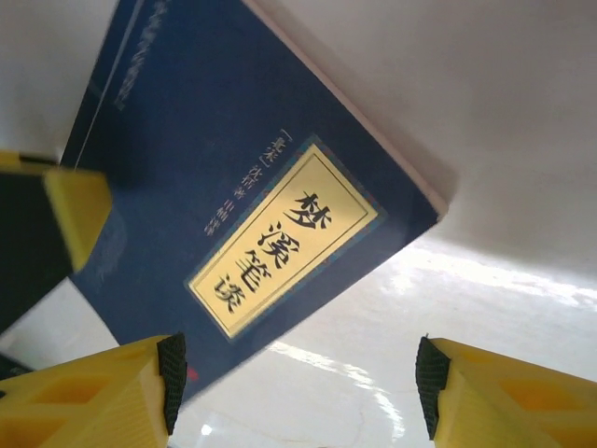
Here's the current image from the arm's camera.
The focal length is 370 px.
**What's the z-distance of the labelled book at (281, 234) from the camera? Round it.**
I'd estimate 14 centimetres.

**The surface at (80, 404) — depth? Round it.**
Roughly 6 centimetres from the viewpoint.

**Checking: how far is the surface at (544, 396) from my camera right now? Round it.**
Estimated at 7 centimetres.

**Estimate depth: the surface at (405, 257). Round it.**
Approximately 13 centimetres.

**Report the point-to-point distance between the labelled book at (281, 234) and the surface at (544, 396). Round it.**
Straight line: 9 centimetres.

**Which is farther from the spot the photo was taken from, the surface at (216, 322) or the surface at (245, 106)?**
The surface at (216, 322), it's more distant.

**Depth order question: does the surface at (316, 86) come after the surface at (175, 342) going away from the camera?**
yes

